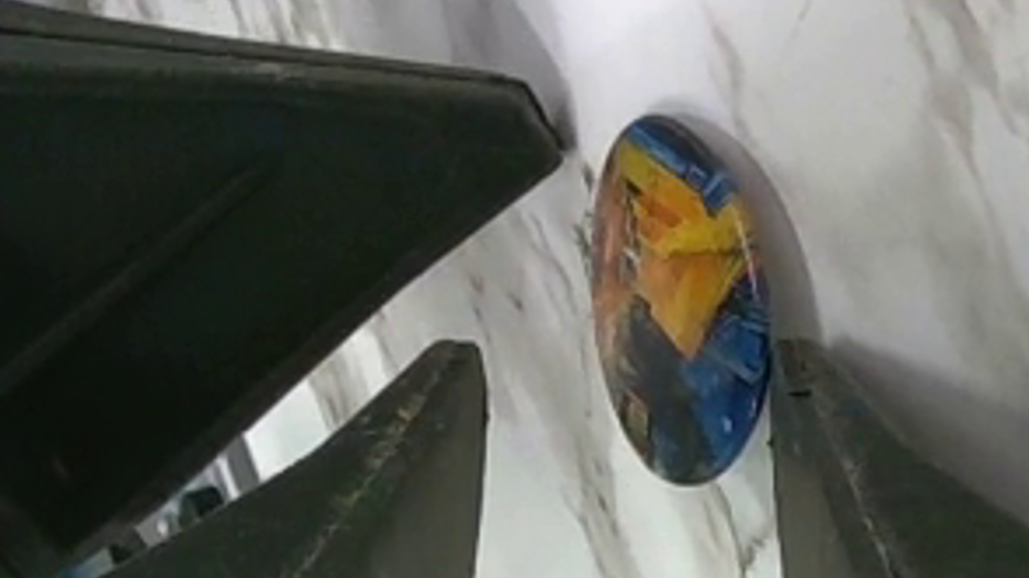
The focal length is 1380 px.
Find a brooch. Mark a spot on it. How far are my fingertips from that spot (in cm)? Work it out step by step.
Where the fingertips would meet: pixel (628, 368), depth: about 14.9 cm
Brooch: pixel (684, 292), depth: about 15.8 cm
Forward = object depth - fingertip depth = 15.8 - 14.9 = 0.9 cm
Right of the fingertips: about 0.6 cm
Down from the fingertips: about -0.8 cm
Distance = sqrt(forward^2 + right^2 + down^2) = sqrt(0.9^2 + 0.6^2 + (-0.8)^2) = 1.3 cm
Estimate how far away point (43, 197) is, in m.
0.16
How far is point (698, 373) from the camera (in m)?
0.16
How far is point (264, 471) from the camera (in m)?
0.37
